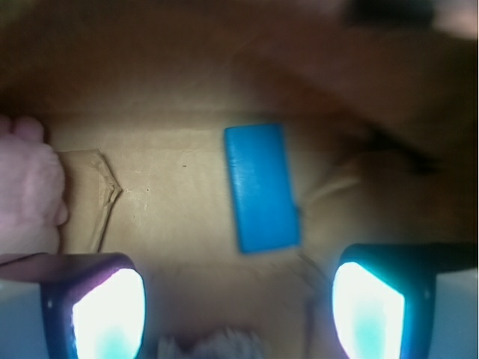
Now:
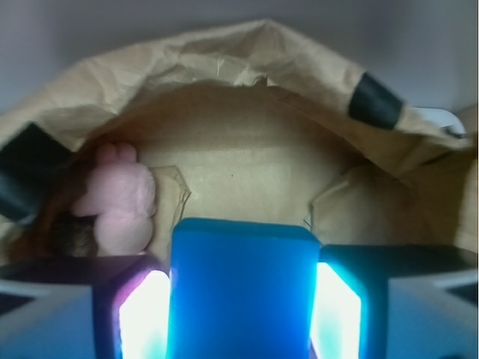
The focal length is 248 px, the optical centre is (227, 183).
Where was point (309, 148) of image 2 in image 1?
[292, 129]
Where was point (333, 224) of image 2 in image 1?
[329, 235]
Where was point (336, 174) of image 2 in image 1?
[330, 165]
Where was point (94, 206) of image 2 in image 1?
out of view
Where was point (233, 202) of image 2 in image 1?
[186, 204]
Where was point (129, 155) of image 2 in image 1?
[30, 132]
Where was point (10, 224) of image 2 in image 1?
out of view
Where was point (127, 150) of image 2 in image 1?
[29, 126]
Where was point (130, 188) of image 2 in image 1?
[14, 177]
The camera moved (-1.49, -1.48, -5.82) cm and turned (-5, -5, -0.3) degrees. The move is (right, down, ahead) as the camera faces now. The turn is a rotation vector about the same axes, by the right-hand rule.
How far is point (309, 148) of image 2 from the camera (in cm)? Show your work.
Match in image 1: (292, 129)
Lens distortion: small
With the camera's turn undone = (292, 129) rotated by (5, 5, 0.3) degrees = (318, 104)
Disparity in y = 104 - 148 = -44 px
Pixels from centre = 104 - 183 = -79 px
Depth = (focal length * move down - pixels from centre * move ahead) / disparity = (248 * (-1.48) - (-79) * (-5.82)) / (-44) = (-367.04 - 459.78) / (-44) = -826.82 / (-44) = 18.8 cm
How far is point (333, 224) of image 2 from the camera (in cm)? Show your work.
Match in image 1: (329, 235)
Lens distortion: small
With the camera's turn undone = (329, 235) rotated by (5, 5, 0.3) degrees = (353, 215)
Disparity in x = 353 - 333 = 20 px
Pixels from centre = 353 - 227 = 126 px
Depth = (focal length * move right - pixels from centre * move ahead) / disparity = (248 * (-1.49) - 126 * (-5.82)) / 20 = (-369.52 - (-733.32)) / 20 = 363.8 / 20 = 18.2 cm
